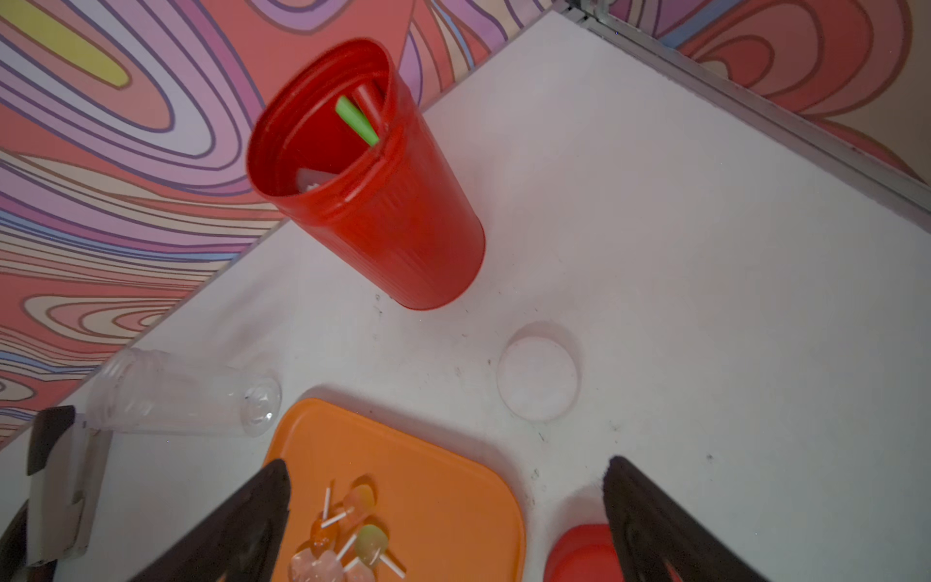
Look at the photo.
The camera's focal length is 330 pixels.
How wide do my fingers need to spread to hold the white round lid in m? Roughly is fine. 0.05 m.
